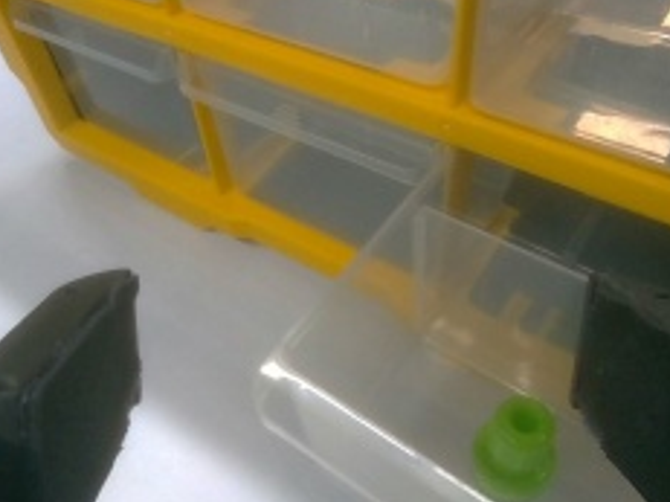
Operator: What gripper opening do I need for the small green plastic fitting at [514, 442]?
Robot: 1 in, roughly.
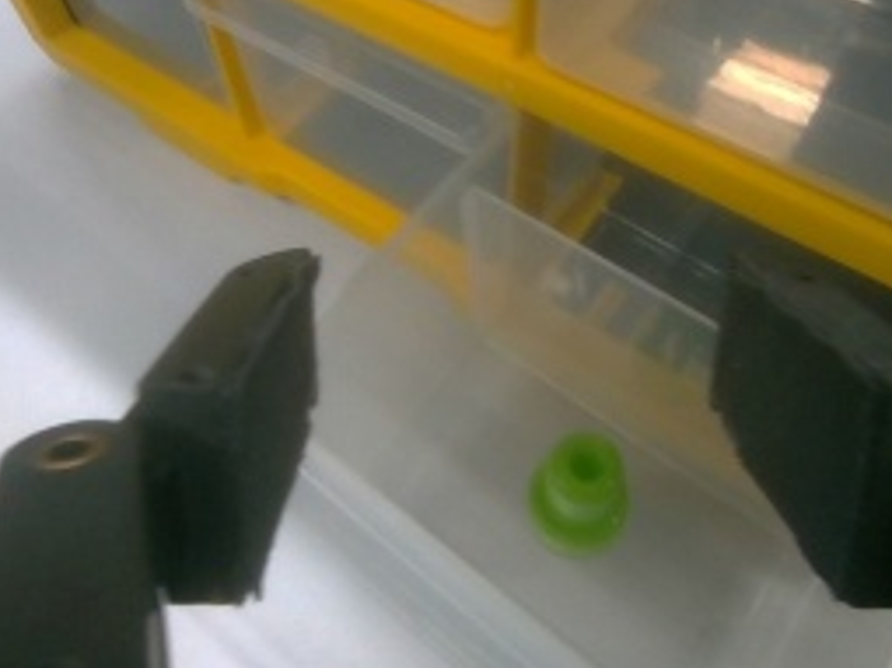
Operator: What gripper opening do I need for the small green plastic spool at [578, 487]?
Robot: 1 in, roughly.
